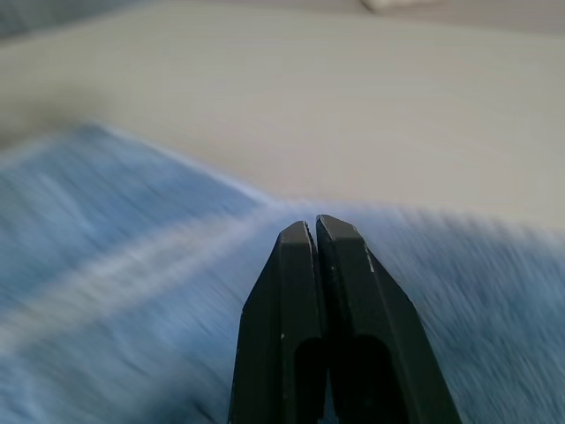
the spot at (184, 230) distance from viewpoint	150 millimetres.
the spot at (64, 257) distance from viewpoint	148 millimetres.
the spot at (71, 350) distance from viewpoint	106 millimetres.
the spot at (117, 190) distance from viewpoint	182 millimetres.
the spot at (325, 398) distance from viewpoint	64 millimetres.
the spot at (274, 269) distance from viewpoint	74 millimetres.
